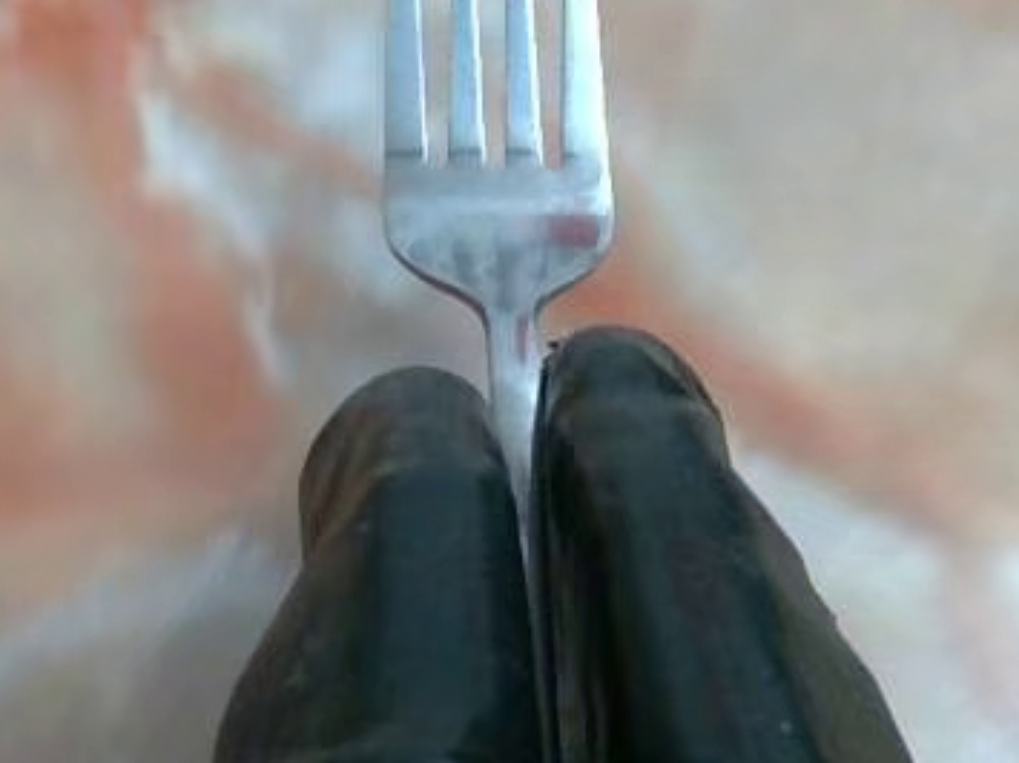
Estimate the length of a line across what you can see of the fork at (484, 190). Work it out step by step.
True span ≈ 2.5 cm
Endpoints: (383, 190), (609, 190)
Span in pixels = 609 - 383 = 226 px
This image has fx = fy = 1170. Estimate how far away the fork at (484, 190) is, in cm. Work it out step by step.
Distance = focal length · true span / span in pixels = 1170 · 2.5 / 226 = 12.9 cm
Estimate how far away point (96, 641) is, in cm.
12.6
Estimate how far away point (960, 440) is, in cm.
14.4
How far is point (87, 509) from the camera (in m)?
0.137
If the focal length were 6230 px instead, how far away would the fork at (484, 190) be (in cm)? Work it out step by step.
Distance = focal length · true span / span in pixels = 6230 · 2.5 / 226 = 68.9 cm
